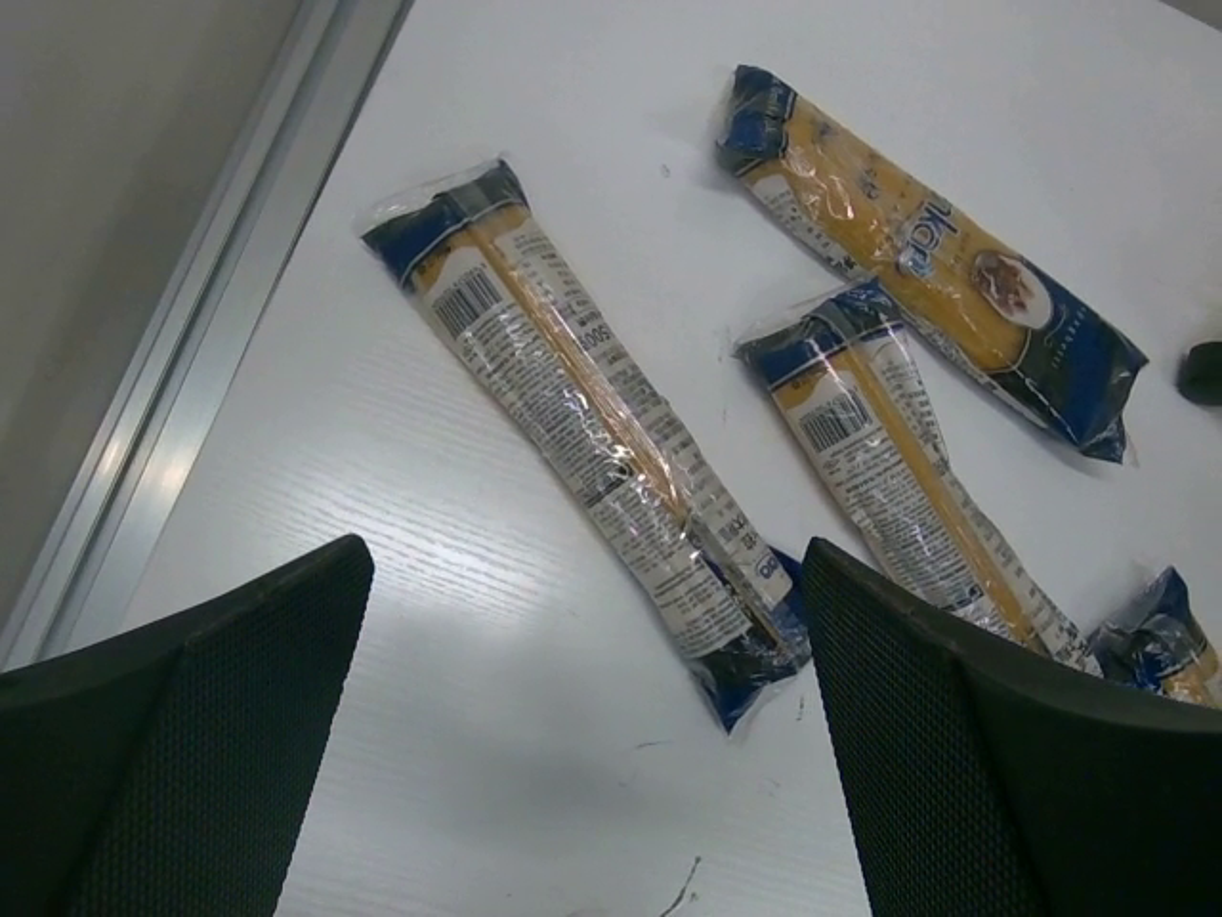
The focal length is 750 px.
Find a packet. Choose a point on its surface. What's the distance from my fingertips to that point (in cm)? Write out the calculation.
Where the fingertips would meet: pixel (580, 549), depth: about 14.9 cm
Packet: pixel (986, 306), depth: about 39.3 cm
Ahead = object depth - fingertip depth = 39.3 - 14.9 = 24.4 cm
Right of the fingertips: about 20.4 cm
Down from the fingertips: about -10.1 cm
Straight-line distance = sqrt(ahead^2 + right^2 + down^2) = sqrt(24.4^2 + 20.4^2 + (-10.1)^2) = 33.4 cm
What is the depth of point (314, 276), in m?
0.351
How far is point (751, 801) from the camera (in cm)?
34.8
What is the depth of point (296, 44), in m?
0.393
